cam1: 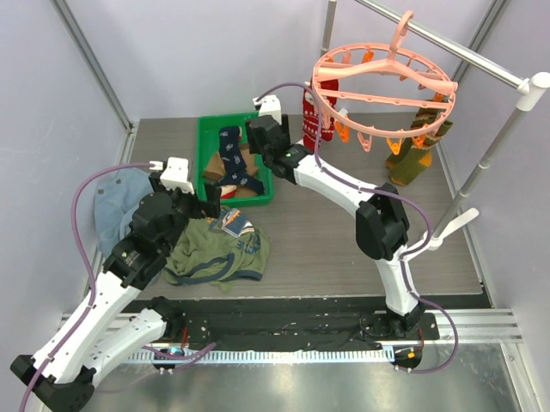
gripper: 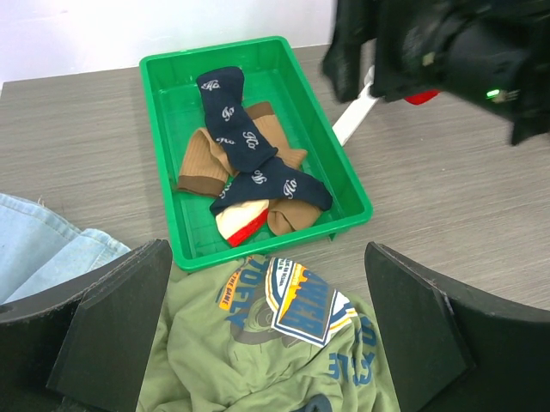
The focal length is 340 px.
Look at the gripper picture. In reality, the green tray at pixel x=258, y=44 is 243mm wide.
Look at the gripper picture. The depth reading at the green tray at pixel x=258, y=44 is 570mm.
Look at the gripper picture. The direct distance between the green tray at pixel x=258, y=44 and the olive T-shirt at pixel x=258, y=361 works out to 489mm.
